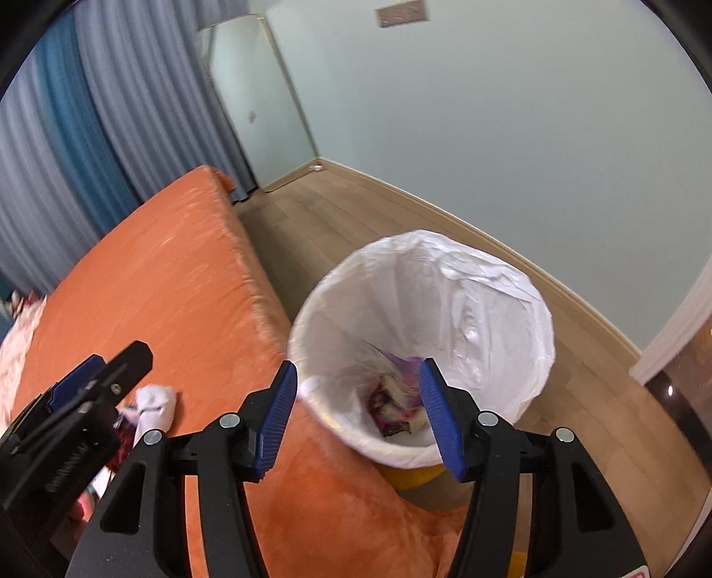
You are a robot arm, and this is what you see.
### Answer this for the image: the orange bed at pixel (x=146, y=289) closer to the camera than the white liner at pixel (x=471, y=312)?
No

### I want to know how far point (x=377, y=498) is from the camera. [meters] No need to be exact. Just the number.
0.21

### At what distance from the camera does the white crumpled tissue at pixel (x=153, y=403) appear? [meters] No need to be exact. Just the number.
0.24

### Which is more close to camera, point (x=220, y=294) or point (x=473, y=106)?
point (x=220, y=294)

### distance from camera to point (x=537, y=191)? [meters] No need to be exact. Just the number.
0.66

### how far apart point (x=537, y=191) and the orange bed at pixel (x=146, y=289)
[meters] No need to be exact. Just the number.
1.07

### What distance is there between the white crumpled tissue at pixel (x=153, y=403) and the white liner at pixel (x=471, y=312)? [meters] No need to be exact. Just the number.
0.41

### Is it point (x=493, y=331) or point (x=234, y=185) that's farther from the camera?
point (x=234, y=185)

